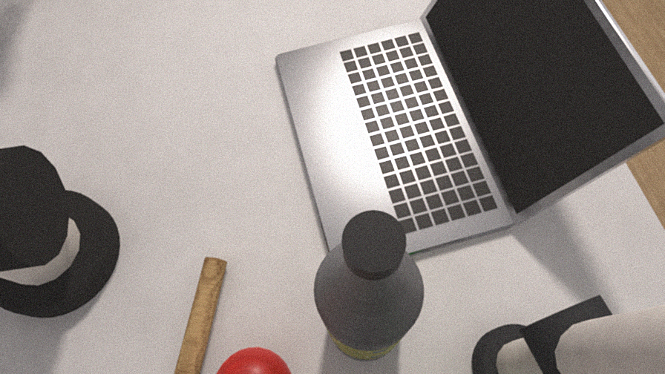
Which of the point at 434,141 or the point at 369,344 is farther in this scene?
the point at 434,141

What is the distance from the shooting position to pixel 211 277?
1.620 ft

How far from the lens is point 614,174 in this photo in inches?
21.40

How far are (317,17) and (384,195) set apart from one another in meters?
0.291

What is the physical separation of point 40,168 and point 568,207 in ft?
1.797

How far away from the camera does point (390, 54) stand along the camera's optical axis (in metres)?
0.612

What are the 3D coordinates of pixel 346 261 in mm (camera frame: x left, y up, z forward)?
(-7, -36, 222)

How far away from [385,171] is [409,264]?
250 millimetres

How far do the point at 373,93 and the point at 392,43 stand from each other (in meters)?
0.084

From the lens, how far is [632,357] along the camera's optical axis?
176mm

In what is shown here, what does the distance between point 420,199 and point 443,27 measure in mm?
231

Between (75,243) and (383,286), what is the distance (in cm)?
39.5

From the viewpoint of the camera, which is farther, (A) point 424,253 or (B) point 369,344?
(A) point 424,253

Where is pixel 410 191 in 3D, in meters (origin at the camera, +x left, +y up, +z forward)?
(-0.089, -0.006, 0.534)

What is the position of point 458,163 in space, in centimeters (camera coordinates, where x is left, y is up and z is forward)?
(-14.7, 2.7, 54.5)

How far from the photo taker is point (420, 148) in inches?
21.85

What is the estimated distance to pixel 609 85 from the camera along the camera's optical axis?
16.10 inches

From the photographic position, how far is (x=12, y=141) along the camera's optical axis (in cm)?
60.3

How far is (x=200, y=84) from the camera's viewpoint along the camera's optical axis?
2.048 feet

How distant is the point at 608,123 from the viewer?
0.412 metres
